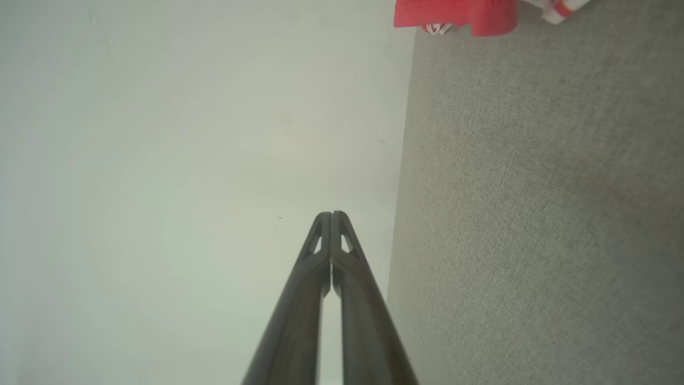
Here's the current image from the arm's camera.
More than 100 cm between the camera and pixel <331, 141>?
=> nope
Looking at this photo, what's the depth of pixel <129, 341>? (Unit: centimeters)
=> It's 71.6 cm away.
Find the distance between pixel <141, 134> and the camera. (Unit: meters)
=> 0.520 m.
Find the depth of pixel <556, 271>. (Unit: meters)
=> I'd estimate 0.146 m.
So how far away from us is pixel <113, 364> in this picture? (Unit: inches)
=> I'd say 28.3 in.
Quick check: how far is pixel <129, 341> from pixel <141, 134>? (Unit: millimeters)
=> 592 mm
